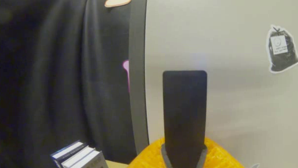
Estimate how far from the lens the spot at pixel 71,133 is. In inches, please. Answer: about 29.5 inches
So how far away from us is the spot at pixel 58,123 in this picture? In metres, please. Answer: about 0.685 metres
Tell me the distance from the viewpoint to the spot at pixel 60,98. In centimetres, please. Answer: about 71.9 centimetres
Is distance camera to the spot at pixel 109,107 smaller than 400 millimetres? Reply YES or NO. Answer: NO
